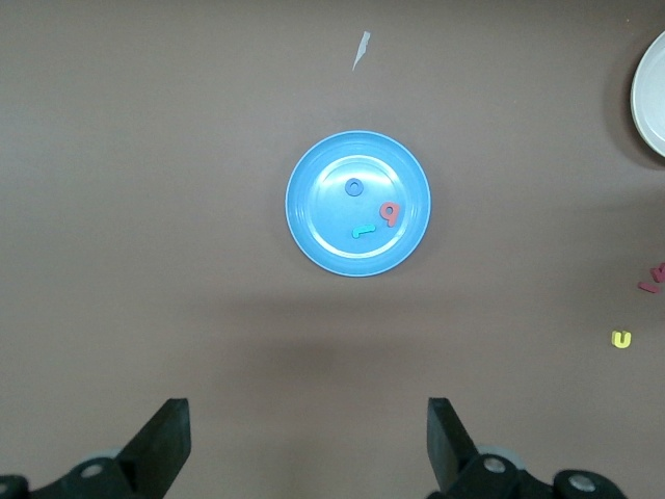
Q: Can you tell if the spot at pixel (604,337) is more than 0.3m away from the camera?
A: yes
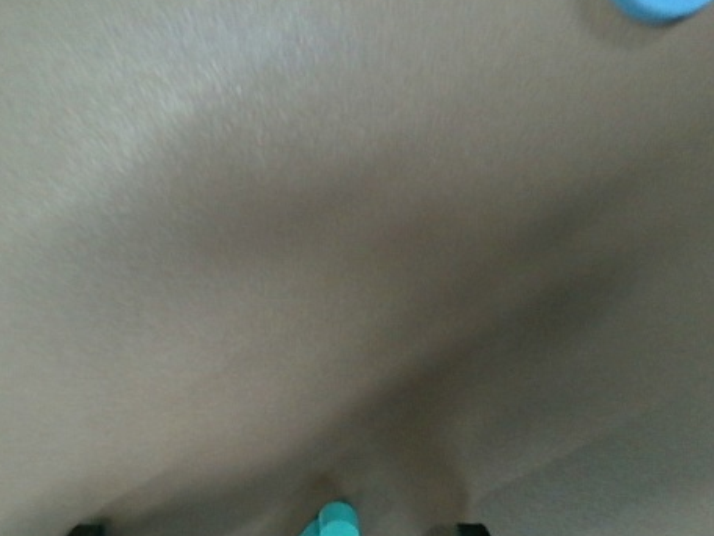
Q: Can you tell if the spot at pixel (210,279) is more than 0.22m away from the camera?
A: no
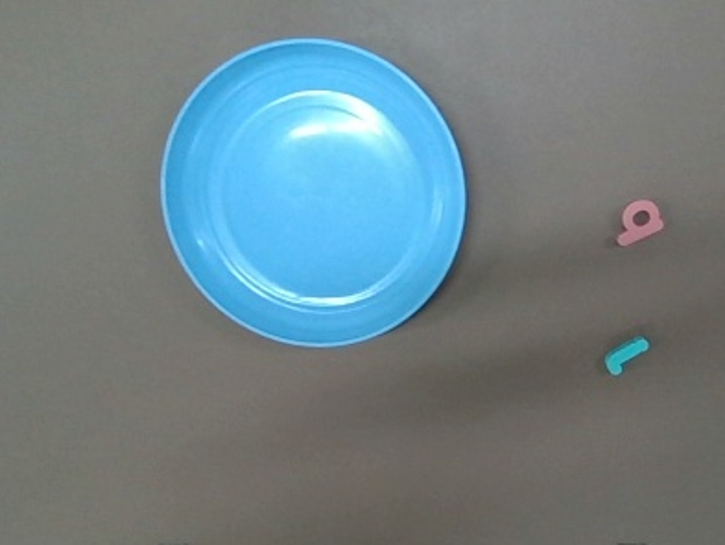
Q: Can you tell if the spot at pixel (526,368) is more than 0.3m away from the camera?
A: yes
